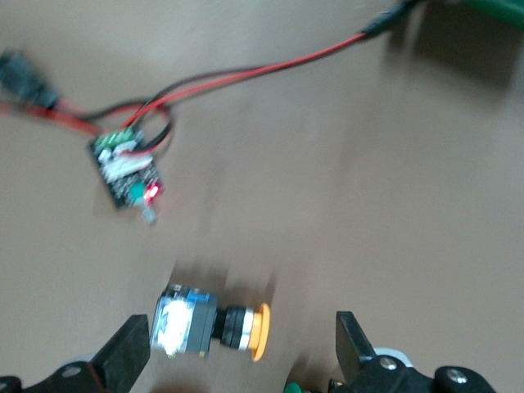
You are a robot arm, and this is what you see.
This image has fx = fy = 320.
[INFO] lateral and vertical gripper move to the yellow-capped button at (214, 325) (inches; count right and up as positive): -0.9, -1.1
